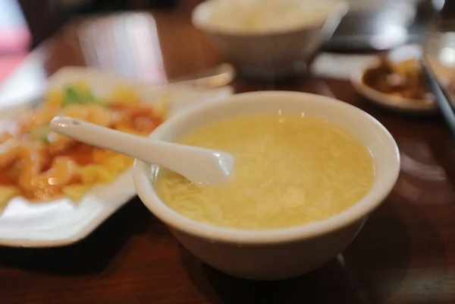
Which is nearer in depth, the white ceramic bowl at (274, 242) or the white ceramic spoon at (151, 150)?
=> white ceramic bowl
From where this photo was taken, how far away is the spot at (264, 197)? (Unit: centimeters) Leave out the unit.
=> 32.3
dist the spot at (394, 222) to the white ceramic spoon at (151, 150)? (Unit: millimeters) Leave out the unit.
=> 132
